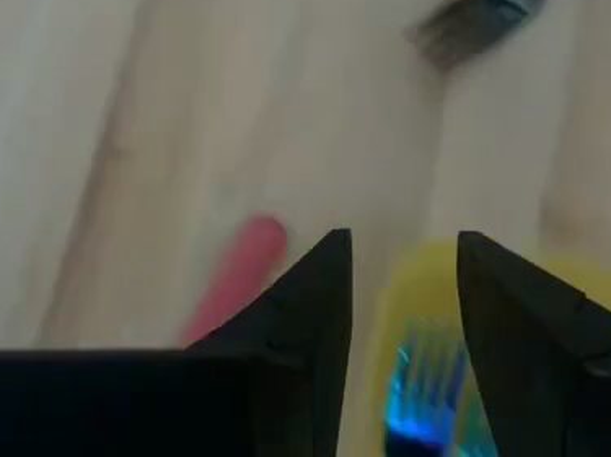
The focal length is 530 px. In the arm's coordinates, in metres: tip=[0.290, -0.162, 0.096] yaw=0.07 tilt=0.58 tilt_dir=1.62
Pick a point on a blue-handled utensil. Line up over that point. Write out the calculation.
Blue-handled utensil: at (417, 384)
Where the gripper would land: (390, 276)
Offset right in the picture ≈ 0.010 m
Offset up in the picture ≈ -0.041 m
Picture right, in the arm's axes = (cos(yaw), sin(yaw)) = (cos(0.07), sin(0.07)) = (0.998, 0.070)
Picture up, in the arm's axes = (-sin(yaw), cos(yaw)) = (-0.070, 0.998)
Move = offset right × picture right + offset up × picture up = 0.010 × (0.998, 0.070) + (-0.041) × (-0.070, 0.998) = (0.013, -0.040) m
New position = tip + move = (0.290, -0.162) + (0.013, -0.040) = (0.303, -0.202) m
Distance to move = √(0.013² + (-0.040)²) = 0.042 m
Lined up before the move (within 0.02 m)? 0.042 ≥ 0.02, so no
